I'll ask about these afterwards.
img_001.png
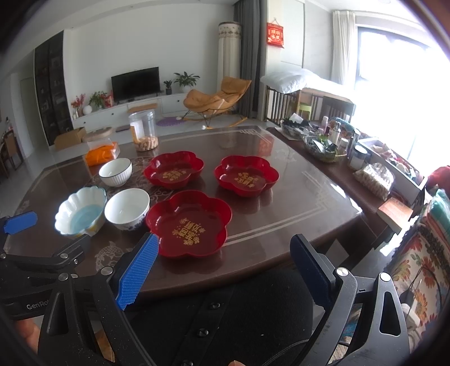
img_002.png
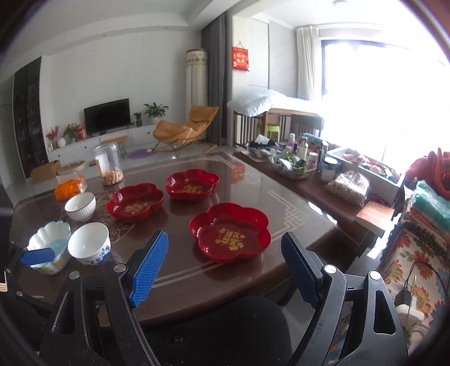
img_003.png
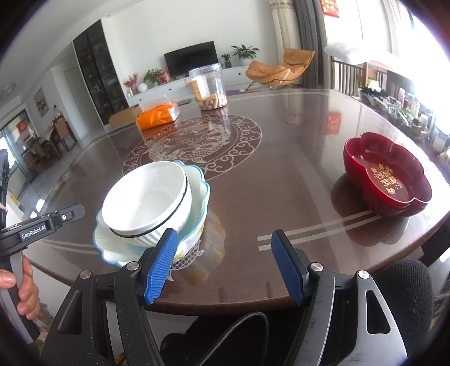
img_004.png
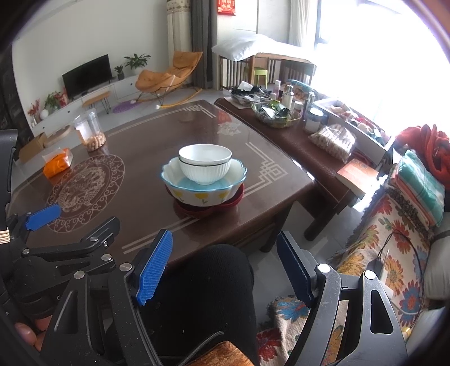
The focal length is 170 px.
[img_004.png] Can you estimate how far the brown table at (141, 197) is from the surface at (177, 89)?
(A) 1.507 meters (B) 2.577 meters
(B) 2.577 meters
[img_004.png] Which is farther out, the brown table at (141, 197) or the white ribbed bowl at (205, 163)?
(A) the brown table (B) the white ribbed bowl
(A) the brown table
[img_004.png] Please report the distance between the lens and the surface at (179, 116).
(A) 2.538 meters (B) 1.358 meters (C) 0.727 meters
(C) 0.727 meters
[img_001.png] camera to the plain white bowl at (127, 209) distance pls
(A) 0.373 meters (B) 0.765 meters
(A) 0.373 meters
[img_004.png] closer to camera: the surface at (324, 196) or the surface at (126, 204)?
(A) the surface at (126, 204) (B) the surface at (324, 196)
(A) the surface at (126, 204)
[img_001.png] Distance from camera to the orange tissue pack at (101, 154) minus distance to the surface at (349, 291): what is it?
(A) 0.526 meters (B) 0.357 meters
(A) 0.526 meters
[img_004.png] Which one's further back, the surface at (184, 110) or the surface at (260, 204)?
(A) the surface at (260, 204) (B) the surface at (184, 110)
(B) the surface at (184, 110)
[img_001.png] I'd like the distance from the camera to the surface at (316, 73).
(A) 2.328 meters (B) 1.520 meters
(A) 2.328 meters
